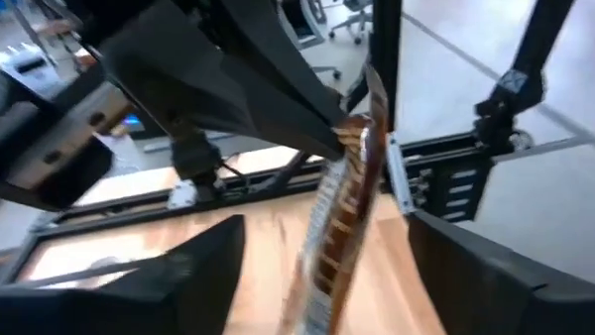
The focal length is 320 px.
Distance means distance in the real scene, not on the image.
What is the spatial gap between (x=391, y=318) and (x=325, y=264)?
1.358 feet

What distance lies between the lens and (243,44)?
11.2 cm

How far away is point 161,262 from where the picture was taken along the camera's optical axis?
6.9cm

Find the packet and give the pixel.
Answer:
(338,218)

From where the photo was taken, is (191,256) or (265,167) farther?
(265,167)

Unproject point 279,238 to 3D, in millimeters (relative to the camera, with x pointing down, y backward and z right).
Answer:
(133, -600, -34)

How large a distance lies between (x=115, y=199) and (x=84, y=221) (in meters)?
0.08

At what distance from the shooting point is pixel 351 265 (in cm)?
10.2

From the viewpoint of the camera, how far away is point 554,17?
16.20 inches

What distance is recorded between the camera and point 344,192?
10.1 cm

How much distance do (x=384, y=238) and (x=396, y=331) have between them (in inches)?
6.41

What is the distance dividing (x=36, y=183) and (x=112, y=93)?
42mm

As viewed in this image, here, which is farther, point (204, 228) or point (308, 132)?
point (204, 228)

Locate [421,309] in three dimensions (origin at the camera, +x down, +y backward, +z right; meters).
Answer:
(0.204, -0.453, 0.178)

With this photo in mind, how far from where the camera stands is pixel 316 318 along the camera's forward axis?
4.07 inches

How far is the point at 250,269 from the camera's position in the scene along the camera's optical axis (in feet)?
1.82

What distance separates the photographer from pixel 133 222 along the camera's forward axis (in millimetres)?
691

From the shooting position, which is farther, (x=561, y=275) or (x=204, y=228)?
(x=204, y=228)
